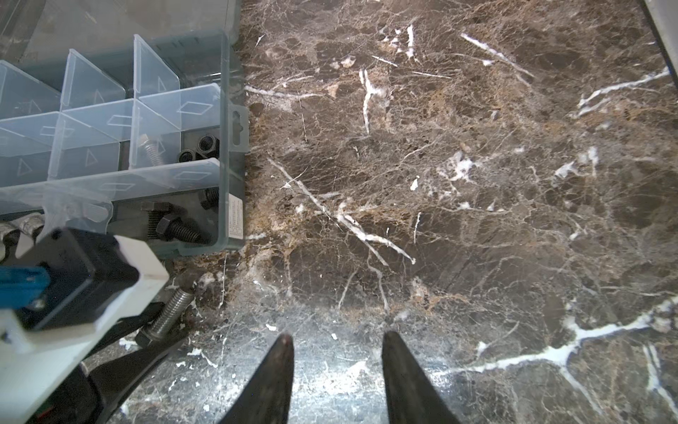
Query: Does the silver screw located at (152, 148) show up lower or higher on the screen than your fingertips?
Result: higher
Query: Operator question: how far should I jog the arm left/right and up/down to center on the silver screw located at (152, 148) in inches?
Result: left by 6.6 inches, up by 1.4 inches
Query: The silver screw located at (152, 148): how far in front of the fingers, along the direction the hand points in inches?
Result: about 6.2 inches
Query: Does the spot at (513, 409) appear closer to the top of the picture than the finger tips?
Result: no
